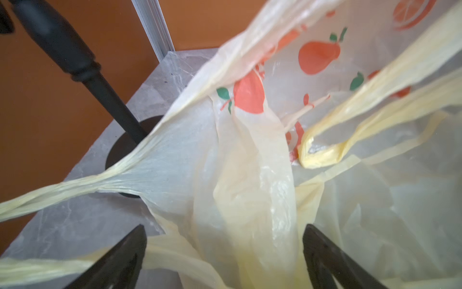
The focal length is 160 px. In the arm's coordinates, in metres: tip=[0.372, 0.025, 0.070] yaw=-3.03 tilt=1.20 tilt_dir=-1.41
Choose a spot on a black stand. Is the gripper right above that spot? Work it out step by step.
Black stand: pixel (74, 49)
Going straight down, the gripper lands at: (235, 252)
Error right in the picture ≈ -0.099 m
Error up in the picture ≈ 0.098 m
Picture right, in the arm's axes = (cos(yaw), sin(yaw)) = (cos(-3.03), sin(-3.03)) = (-0.994, -0.111)
Picture up, in the arm's axes = (-sin(yaw), cos(yaw)) = (0.111, -0.994)
Move = error right × picture right + error up × picture up = -0.099 × (-0.994, -0.111) + 0.098 × (0.111, -0.994) = (0.109, -0.086) m
New position = tip + move = (0.372, 0.025) + (0.109, -0.086) = (0.481, -0.061) m
Length of the move = √(0.109² + (-0.086)²) = 0.139 m
Lined up (within 0.02 m)? 0.139 ≥ 0.02, so no
